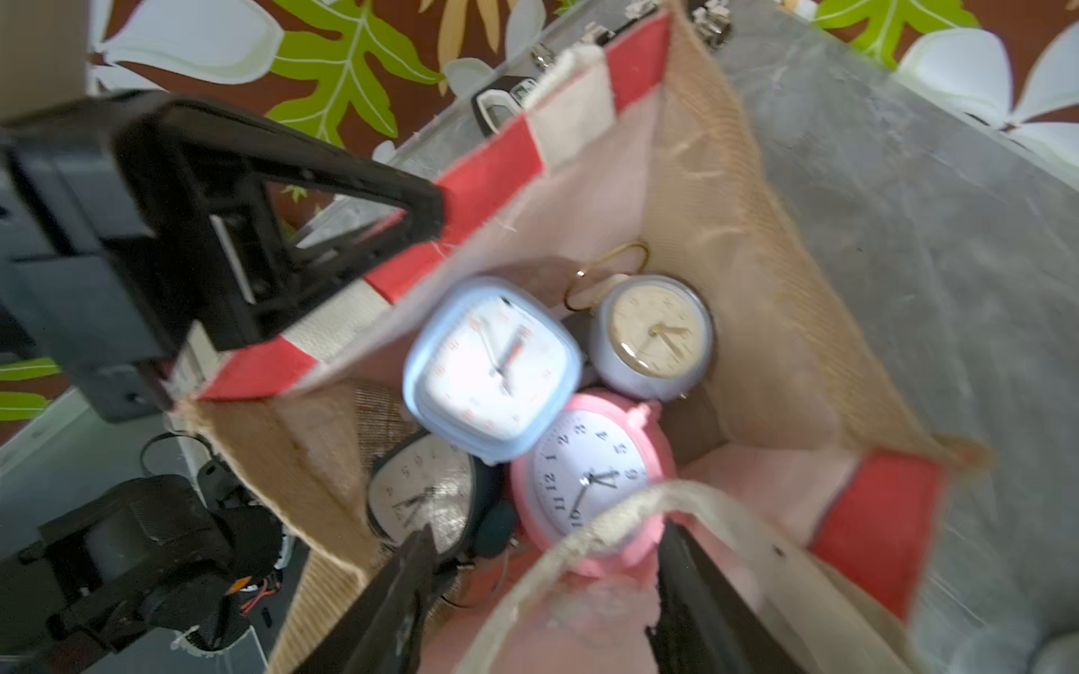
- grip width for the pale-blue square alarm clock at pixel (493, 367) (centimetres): 9.1
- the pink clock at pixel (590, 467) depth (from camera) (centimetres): 25.1
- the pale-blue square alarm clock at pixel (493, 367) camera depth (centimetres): 21.7
